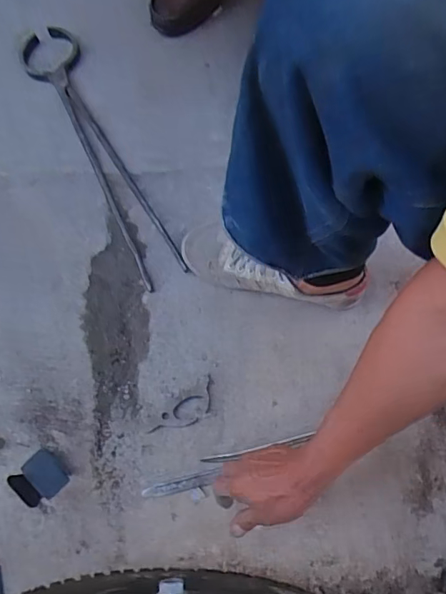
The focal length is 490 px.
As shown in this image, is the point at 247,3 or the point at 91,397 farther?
the point at 247,3

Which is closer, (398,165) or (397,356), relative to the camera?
(398,165)

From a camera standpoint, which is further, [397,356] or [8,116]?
[8,116]

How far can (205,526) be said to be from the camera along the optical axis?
2.156 feet

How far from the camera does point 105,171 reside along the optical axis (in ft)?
2.668

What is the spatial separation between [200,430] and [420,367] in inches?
15.68

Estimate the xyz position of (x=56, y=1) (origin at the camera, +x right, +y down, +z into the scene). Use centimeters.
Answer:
(-28.2, -49.7, 89.8)

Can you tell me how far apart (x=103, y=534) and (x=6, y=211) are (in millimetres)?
523

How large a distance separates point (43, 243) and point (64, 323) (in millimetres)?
139

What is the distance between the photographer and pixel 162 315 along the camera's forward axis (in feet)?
2.465

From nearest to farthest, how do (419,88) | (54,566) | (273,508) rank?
1. (419,88)
2. (273,508)
3. (54,566)

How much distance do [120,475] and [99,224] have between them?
38.9 centimetres

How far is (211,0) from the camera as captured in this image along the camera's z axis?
2.782 feet

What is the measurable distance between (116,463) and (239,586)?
256 mm

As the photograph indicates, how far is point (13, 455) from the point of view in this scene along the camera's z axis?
0.697 metres

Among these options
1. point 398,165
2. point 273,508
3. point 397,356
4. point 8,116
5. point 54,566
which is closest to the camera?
point 398,165

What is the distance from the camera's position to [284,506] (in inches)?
19.59

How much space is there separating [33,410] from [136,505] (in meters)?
0.207

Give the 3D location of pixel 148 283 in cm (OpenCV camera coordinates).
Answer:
(-11.4, -1.8, 76.2)

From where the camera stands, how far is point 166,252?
77.6cm

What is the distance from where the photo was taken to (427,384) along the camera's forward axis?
1.232 ft

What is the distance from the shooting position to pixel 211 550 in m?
0.647

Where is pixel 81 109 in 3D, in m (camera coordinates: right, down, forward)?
(-0.229, -0.302, 0.842)
